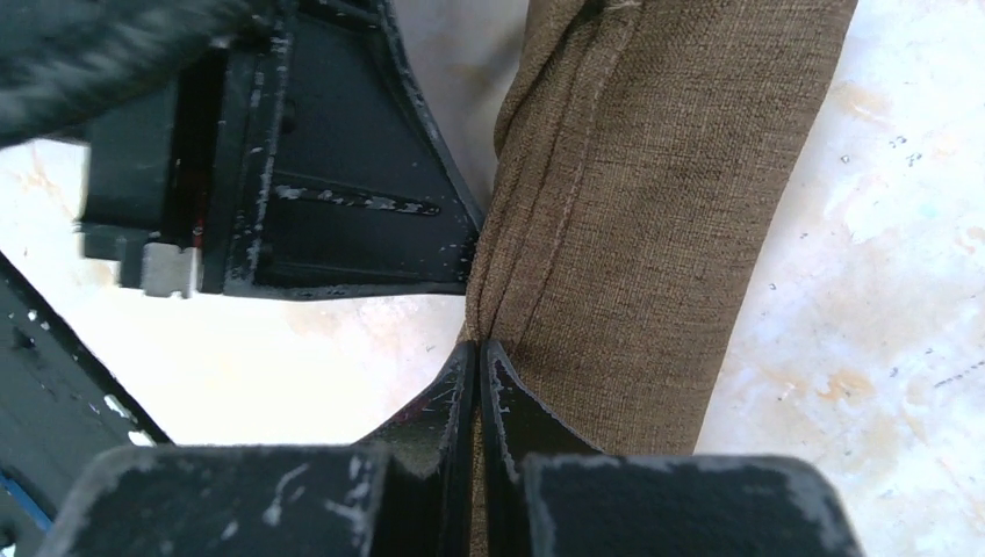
Along the approach vector, what's the offset from the TCP to the cloth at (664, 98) (m)? Leave out the unit.
Answer: 0.049
The cloth, relative to the gripper: left side or right side?
Answer: right
